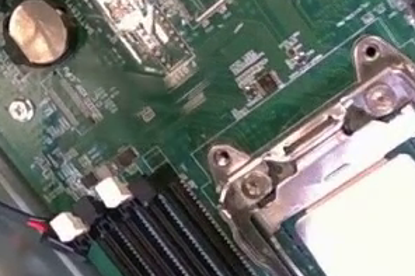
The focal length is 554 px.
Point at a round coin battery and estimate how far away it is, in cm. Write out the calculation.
Pixel: (38, 31)
Endpoints: (18, 3), (61, 57)
Apparent size = √((61 - 18)² + (57 - 3)²) = 69 px
True size ≈ 2.1 cm
Depth = focal length × true size / apparent size = 554 × 2.1 / 69 = 16.9 cm
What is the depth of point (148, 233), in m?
0.187
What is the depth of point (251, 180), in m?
0.173
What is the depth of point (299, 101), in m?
0.171
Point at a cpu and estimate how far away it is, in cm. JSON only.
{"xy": [380, 233], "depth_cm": 16.9}
